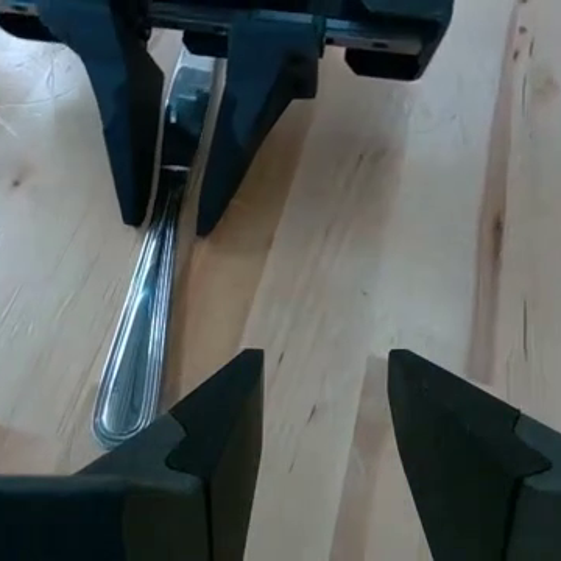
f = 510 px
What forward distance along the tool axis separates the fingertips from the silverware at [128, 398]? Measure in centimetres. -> 4.5 centimetres
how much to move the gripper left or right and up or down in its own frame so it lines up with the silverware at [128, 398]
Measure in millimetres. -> left: 61 millimetres and down: 36 millimetres
